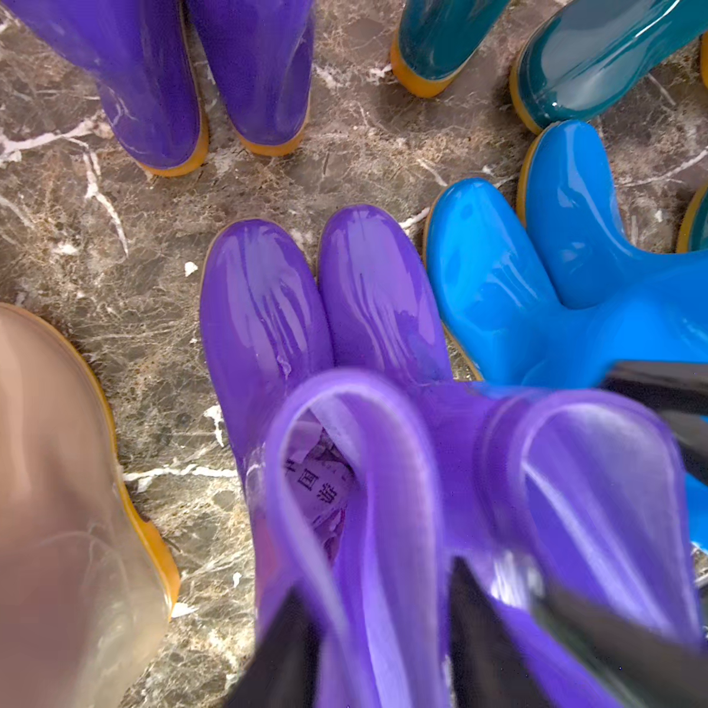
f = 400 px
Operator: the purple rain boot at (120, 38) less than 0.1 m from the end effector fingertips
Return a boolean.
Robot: False
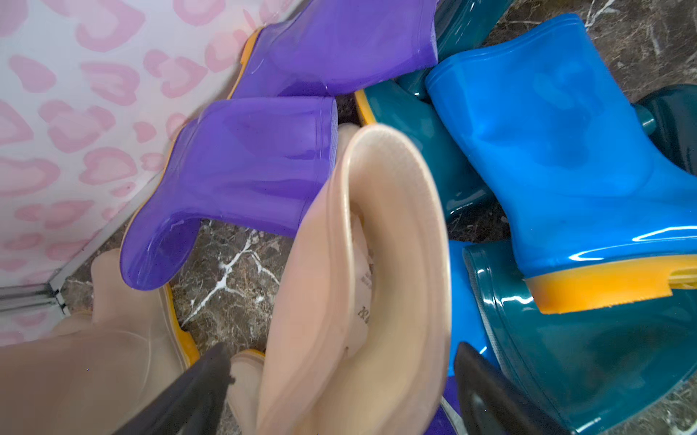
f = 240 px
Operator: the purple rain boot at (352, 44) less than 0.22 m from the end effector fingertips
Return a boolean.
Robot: False
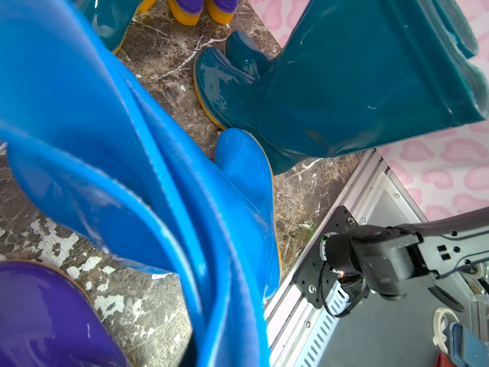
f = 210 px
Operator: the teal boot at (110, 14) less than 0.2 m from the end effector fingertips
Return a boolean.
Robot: False
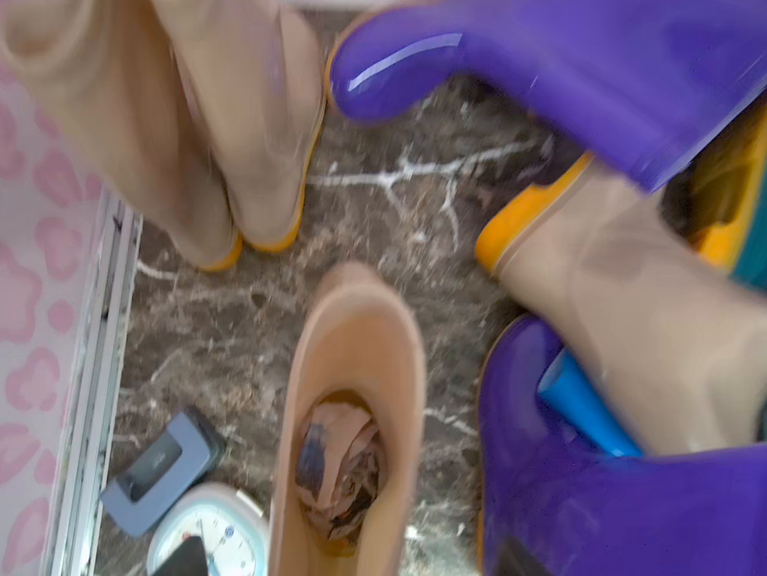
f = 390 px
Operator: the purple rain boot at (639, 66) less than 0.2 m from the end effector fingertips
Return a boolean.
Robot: False
